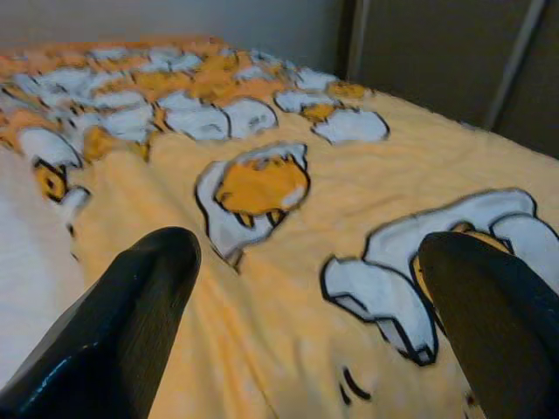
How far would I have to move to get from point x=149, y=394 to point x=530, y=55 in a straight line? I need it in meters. Just about 1.284 m.
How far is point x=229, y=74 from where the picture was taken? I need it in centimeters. Close to 81.8 cm.
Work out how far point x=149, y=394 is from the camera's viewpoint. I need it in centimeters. Roughly 7.4 cm.
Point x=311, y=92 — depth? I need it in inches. Estimated at 28.5 in.
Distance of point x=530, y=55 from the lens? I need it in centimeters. Depth: 100.4 cm.
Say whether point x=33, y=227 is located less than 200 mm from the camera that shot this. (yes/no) No
